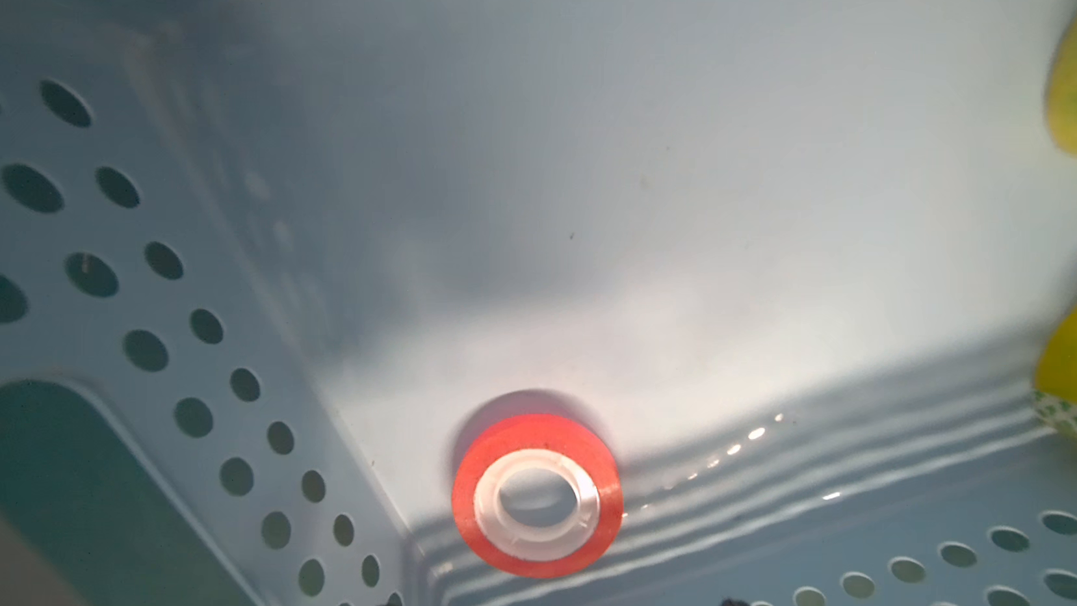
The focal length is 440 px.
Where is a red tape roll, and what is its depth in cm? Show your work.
Position in the image: (539, 431)
Edge pixels: (452, 496), (622, 496)
Apparent size = 622 − 452 = 170 px
Actual size ≈ 5.4 cm
Depth = focal length × actual size / apparent size = 440 × 5.4 / 170 = 14.0 cm
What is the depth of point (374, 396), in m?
0.129
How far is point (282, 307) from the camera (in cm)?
11.8
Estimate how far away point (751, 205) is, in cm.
11.3
